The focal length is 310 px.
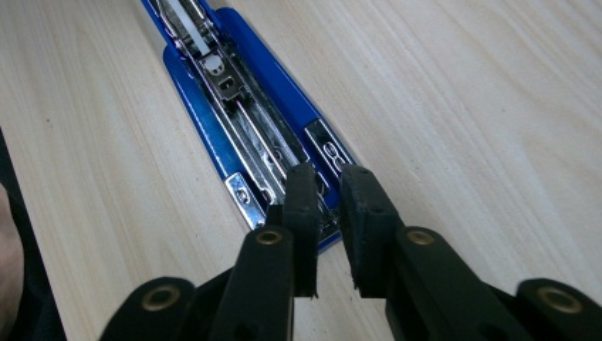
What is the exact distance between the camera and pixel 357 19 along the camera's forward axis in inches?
6.40

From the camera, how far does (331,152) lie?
136 mm

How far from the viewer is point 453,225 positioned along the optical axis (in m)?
0.136

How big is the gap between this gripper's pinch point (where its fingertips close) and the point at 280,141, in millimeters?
34

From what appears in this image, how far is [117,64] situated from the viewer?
179 mm

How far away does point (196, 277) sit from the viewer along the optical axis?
0.490 feet

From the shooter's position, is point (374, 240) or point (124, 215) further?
point (124, 215)

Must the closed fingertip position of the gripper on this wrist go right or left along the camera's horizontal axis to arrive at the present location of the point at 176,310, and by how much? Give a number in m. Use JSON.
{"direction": "left", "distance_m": 0.030}

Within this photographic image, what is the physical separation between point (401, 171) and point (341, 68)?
0.060 m

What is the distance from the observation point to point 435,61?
0.152 m

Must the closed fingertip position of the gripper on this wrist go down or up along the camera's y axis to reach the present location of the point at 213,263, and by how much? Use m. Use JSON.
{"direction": "down", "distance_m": 0.039}

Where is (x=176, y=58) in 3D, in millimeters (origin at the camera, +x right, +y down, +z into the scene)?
(-64, -57, 158)

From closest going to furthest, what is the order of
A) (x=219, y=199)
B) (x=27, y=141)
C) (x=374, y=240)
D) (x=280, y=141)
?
(x=374, y=240)
(x=280, y=141)
(x=219, y=199)
(x=27, y=141)

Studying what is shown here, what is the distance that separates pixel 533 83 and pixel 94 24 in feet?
0.800

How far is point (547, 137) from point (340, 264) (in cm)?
11.0

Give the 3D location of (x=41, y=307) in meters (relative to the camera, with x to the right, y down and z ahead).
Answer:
(-0.165, 0.087, 0.195)

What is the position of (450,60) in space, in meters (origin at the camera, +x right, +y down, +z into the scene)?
(0.074, -0.054, 0.151)

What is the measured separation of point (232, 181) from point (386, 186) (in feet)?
0.234

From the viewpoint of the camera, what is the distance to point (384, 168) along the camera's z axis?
14.6 centimetres

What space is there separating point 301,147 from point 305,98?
0.087 feet

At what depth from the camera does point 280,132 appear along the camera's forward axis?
13.5cm

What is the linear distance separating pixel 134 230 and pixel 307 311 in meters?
0.097

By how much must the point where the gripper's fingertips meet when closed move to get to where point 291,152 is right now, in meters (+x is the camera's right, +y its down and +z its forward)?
(-0.013, -0.014, 0.021)

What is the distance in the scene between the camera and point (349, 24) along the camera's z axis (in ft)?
0.533

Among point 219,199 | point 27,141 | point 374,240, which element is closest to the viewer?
point 374,240

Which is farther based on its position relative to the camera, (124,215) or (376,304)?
(124,215)
